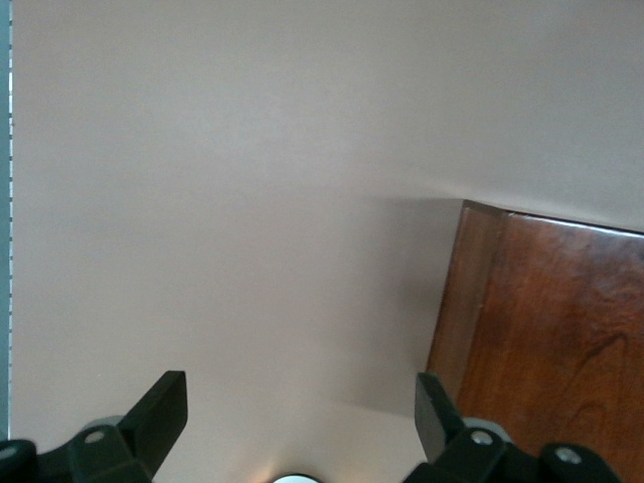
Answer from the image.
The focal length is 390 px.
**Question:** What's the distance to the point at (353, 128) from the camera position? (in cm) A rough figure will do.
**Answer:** ~64cm.

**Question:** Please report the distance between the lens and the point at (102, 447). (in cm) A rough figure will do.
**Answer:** ~10cm.

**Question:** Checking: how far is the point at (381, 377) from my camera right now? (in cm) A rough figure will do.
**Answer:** ~71cm.

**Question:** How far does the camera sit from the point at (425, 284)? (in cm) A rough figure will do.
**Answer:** ~67cm.

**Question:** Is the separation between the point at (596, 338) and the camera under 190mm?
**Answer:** No.

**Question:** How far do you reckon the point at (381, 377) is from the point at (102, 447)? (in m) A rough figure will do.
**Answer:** ~0.66m.

